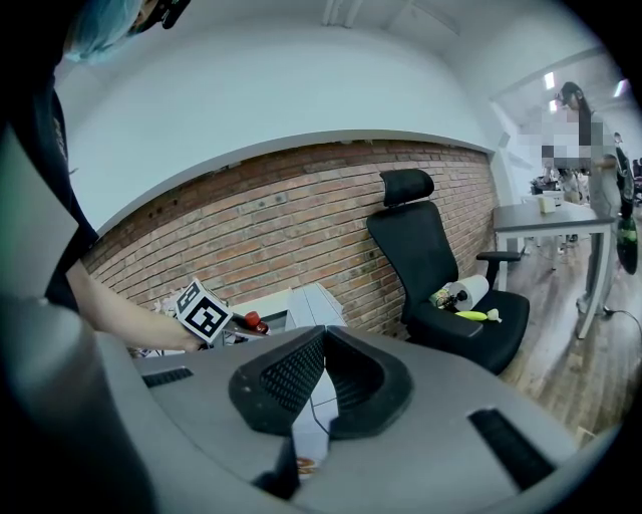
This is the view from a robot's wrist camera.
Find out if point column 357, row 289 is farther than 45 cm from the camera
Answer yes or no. yes
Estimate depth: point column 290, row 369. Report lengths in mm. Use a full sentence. The camera sees point column 290, row 369 at a depth of 64 mm.
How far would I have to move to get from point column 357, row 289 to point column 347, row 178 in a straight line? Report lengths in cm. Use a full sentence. The distance of point column 357, row 289 from point column 347, row 178 is about 62.1 cm.
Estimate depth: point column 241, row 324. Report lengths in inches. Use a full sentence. Along the camera's viewing axis, point column 241, row 324 is 11.2 in out.
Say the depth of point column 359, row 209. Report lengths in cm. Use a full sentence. Measured from the camera, point column 359, row 209 is 79.9 cm away.
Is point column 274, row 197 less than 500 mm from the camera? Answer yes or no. no
